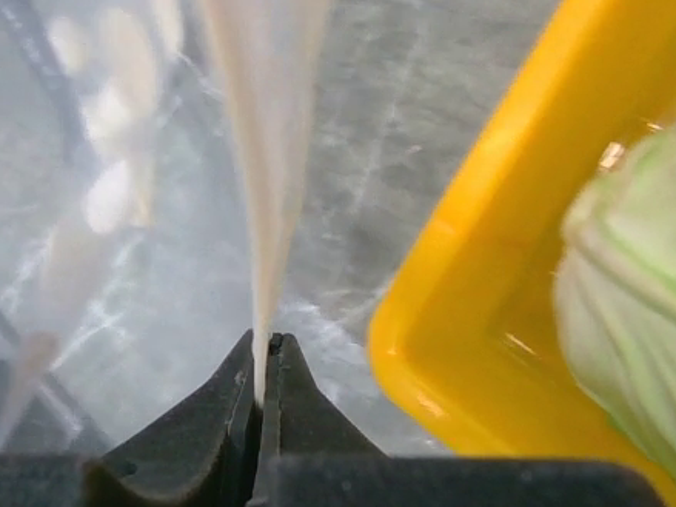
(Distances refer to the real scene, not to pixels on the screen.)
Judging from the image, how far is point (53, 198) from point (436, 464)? Approximately 37 centimetres
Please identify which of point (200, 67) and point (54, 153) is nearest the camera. Point (200, 67)
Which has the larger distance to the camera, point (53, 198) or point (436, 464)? Point (53, 198)
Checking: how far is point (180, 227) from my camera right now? Approximately 31 centimetres
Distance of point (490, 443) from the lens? Approximately 17 centimetres
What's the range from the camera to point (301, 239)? Approximately 28 centimetres
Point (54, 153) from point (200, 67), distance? Approximately 11 centimetres
